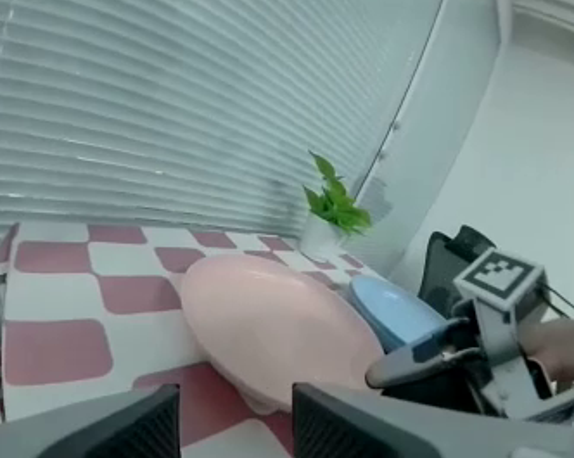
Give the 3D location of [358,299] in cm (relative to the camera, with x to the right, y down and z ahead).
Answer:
(11.7, 11.1, 40.9)

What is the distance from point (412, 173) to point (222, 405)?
1275 mm

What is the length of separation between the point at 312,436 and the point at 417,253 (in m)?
1.944

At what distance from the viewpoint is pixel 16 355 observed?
4.54 inches

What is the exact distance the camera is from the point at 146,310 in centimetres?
23.3

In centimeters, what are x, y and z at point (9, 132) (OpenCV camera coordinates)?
(-34.9, -14.2, 21.8)

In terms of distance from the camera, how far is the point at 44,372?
12.0cm

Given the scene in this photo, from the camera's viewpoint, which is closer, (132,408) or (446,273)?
(132,408)

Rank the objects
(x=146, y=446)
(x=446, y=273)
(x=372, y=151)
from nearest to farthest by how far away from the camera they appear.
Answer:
(x=146, y=446)
(x=372, y=151)
(x=446, y=273)

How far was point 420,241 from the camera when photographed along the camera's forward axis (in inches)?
70.69

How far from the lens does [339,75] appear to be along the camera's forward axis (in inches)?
23.66

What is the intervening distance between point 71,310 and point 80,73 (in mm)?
308

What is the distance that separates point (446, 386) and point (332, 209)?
0.436m

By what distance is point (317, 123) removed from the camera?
63.3cm

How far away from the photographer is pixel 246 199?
58.8cm

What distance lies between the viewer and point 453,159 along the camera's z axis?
167.0 cm

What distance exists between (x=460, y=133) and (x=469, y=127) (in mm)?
192

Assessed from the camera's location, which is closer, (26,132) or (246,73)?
(26,132)

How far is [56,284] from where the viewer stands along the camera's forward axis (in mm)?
197

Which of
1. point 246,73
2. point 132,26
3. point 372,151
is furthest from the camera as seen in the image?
point 372,151

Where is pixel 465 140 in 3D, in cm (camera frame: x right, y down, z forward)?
(125.5, -62.7, 168.2)

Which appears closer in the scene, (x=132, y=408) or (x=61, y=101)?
(x=132, y=408)
